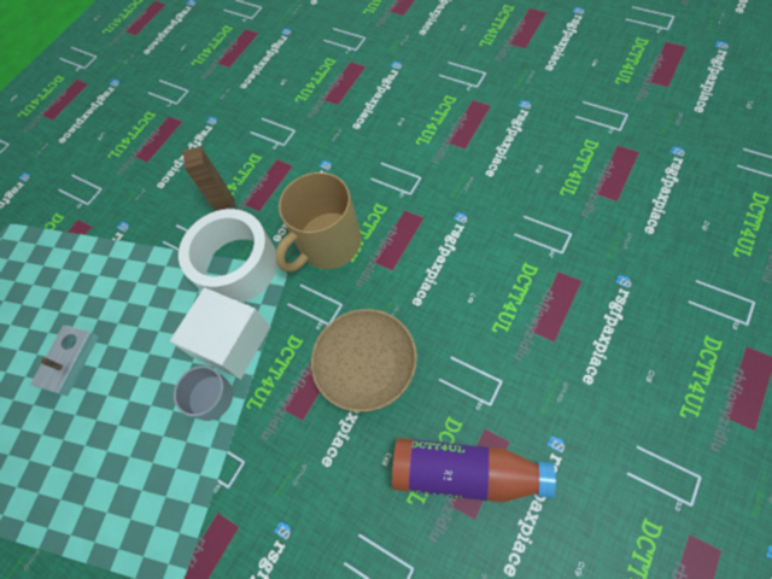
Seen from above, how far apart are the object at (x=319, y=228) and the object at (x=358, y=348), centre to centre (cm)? 16.6 cm
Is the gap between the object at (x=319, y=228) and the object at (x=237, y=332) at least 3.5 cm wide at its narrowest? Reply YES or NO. YES
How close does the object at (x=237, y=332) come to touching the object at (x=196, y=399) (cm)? 0.4 cm
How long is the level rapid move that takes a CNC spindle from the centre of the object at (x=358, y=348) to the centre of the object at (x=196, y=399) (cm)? 17.2 cm
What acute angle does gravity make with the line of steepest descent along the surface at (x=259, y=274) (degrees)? 0°
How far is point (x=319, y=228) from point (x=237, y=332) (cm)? 17.1 cm
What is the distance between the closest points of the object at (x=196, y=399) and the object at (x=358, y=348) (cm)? 9.2 cm
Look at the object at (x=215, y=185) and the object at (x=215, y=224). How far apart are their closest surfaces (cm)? 2.5 cm
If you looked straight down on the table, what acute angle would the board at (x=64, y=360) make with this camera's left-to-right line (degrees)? 74°
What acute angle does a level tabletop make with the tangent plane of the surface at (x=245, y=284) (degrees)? 89°
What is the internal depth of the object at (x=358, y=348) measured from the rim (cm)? 2.7 cm
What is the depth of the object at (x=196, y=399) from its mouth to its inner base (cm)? 2.9 cm
